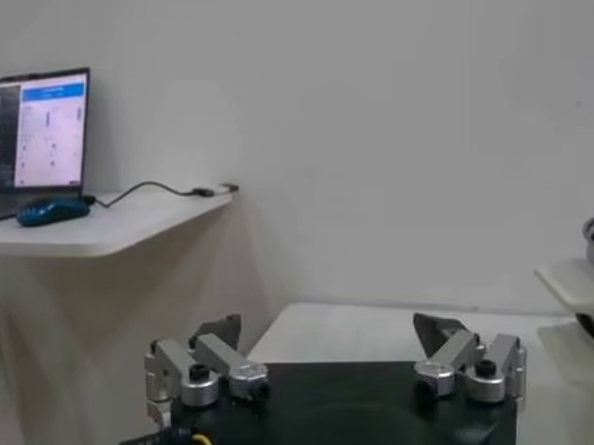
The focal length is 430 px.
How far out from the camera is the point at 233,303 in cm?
85.5

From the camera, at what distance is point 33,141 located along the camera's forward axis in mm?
855

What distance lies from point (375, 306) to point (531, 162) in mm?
343

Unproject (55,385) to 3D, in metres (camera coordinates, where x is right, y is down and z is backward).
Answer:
(-0.590, 0.398, -1.062)

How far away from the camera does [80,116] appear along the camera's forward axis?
32.47 inches

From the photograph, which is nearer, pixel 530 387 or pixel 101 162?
pixel 530 387

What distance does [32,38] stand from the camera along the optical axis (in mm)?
886

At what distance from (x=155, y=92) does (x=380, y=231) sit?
0.492 meters

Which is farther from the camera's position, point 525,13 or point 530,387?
point 525,13

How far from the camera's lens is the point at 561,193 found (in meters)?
0.626

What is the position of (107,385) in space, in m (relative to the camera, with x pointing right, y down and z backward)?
(-0.441, 0.378, -1.008)

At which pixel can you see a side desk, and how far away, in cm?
(80, 231), 54.9 cm

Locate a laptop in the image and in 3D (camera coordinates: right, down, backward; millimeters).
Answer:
[20, 138], at (-552, -168, -867)

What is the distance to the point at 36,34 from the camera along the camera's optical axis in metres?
0.881

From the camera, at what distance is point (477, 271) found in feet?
2.269

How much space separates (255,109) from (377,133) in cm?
21.9

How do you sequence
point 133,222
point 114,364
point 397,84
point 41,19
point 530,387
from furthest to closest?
1. point 114,364
2. point 41,19
3. point 397,84
4. point 133,222
5. point 530,387

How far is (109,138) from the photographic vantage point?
2.861ft

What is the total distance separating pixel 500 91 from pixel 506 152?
0.299 feet
